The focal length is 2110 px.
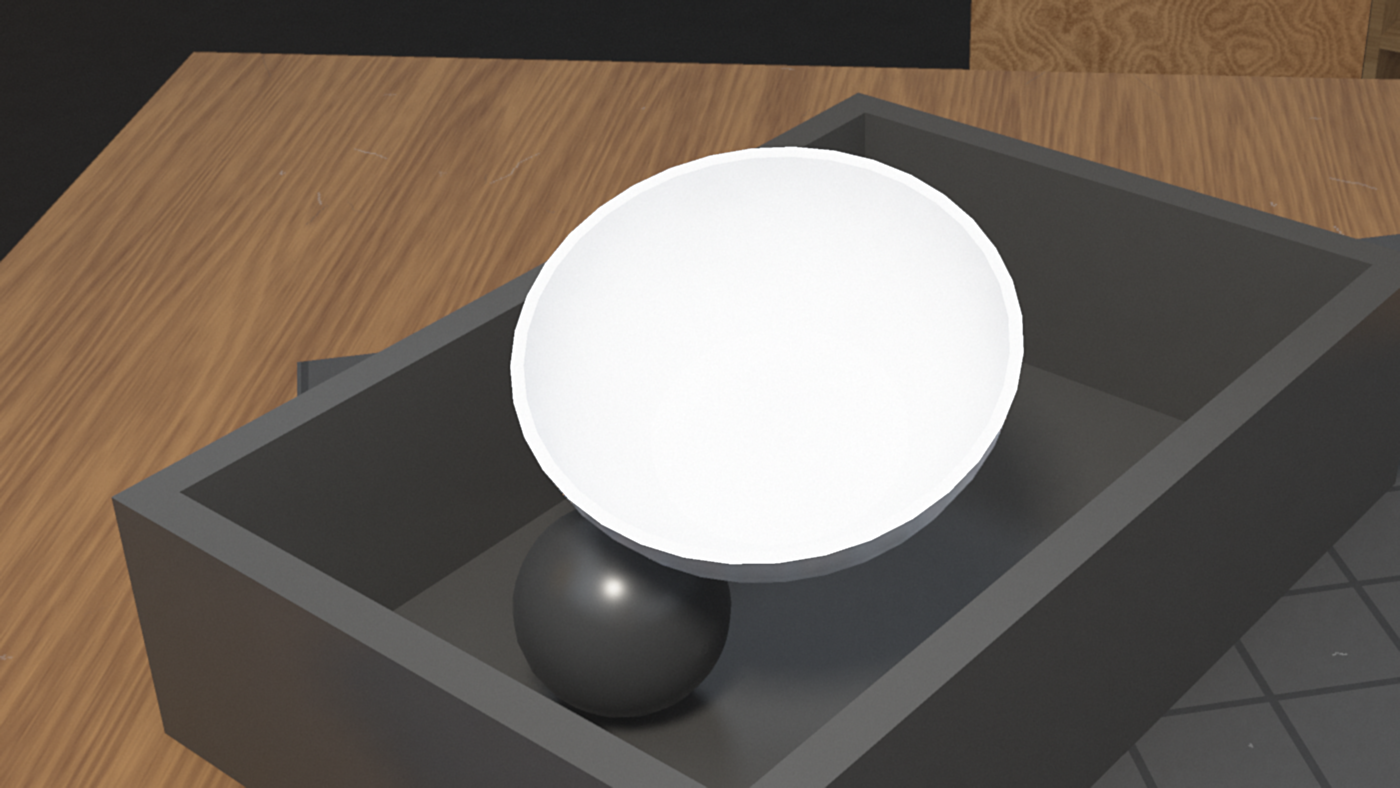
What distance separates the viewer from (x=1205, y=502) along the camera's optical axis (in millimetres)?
519

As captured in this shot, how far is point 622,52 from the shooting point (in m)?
2.980

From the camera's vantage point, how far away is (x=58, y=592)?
609mm

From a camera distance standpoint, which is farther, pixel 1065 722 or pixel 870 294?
pixel 870 294

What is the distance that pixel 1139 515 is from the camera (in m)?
0.490

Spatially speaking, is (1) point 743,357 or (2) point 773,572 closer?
(2) point 773,572

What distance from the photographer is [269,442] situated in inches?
20.95

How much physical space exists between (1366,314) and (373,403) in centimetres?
26.6

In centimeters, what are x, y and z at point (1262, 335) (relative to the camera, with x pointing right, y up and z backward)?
(16.6, 1.7, -62.2)

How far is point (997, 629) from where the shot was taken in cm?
45.6

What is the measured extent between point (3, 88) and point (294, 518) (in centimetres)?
260.7

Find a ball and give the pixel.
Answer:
[615, 622]

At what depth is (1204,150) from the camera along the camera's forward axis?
82.7 cm

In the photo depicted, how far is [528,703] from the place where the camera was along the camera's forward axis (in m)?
0.441

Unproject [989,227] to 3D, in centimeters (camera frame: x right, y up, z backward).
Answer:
(9.3, 5.3, -67.4)

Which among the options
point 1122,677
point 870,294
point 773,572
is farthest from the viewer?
point 870,294

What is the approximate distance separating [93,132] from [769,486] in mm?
2459

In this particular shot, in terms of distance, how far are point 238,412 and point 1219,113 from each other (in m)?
0.416
